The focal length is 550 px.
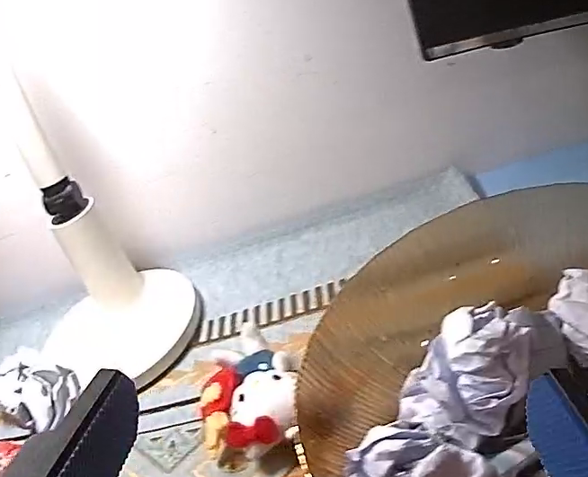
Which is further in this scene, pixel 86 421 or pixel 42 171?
pixel 42 171

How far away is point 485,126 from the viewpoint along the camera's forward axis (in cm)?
48.5

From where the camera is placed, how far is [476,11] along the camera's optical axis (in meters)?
0.329

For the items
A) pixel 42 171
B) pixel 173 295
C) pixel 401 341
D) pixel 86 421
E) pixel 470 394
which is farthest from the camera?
pixel 173 295

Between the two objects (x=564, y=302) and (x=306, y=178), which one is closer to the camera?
(x=564, y=302)

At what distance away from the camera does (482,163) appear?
1.651 ft

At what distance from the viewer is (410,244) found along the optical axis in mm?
339

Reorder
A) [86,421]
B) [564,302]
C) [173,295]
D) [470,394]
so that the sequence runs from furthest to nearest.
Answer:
[173,295]
[564,302]
[470,394]
[86,421]

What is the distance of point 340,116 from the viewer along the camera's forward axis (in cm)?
47.7

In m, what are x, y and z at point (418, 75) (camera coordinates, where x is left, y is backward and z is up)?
(-0.107, -0.460, 0.142)

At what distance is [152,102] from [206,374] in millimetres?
234

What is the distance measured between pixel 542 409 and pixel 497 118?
0.429 metres

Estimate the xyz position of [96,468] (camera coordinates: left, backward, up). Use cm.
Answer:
(3.6, -9.0, -4.2)

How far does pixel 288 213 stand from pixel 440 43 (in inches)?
9.15

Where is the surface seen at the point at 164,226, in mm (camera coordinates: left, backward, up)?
(125, -526, 11)

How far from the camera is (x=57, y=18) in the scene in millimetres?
416

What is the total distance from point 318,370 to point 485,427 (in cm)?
9.5

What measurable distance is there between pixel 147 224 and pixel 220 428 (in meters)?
0.257

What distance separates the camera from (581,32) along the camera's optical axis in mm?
437

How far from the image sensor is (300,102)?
0.470 metres

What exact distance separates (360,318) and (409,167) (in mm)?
225

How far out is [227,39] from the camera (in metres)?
0.438

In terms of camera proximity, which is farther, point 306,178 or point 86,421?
point 306,178
